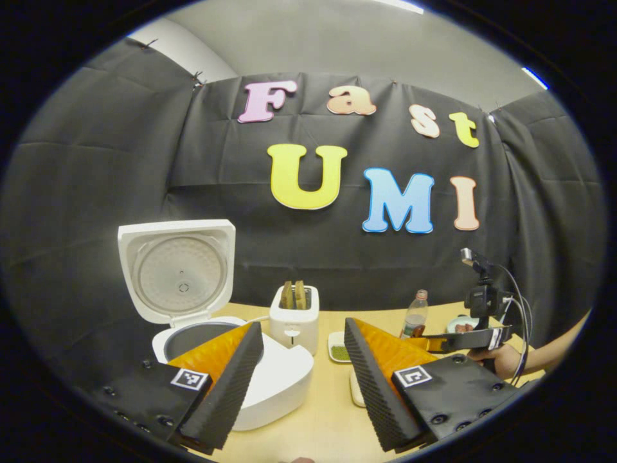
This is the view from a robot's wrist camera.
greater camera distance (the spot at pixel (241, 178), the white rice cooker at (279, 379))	the spot at pixel (241, 178)
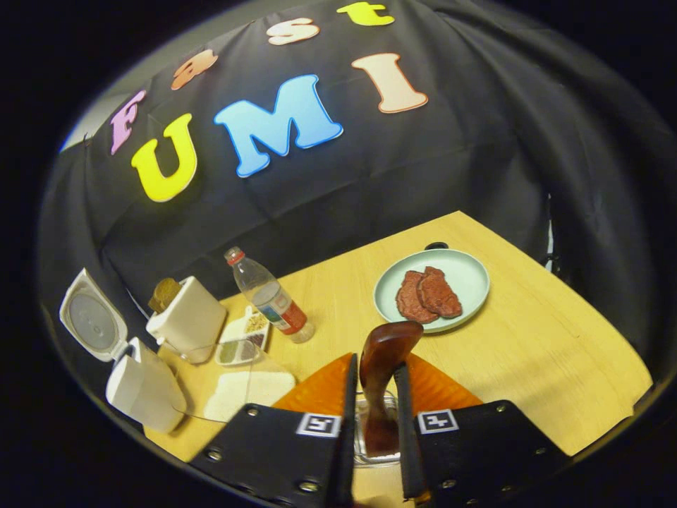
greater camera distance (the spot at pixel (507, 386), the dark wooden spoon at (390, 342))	the spot at pixel (507, 386)
